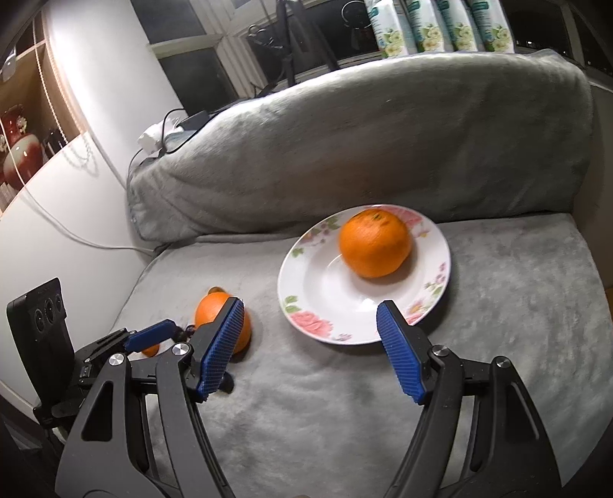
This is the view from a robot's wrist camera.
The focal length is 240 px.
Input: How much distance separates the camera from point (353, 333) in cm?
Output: 18.4
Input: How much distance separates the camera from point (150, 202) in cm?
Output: 44.1
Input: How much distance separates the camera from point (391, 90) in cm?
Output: 17.7
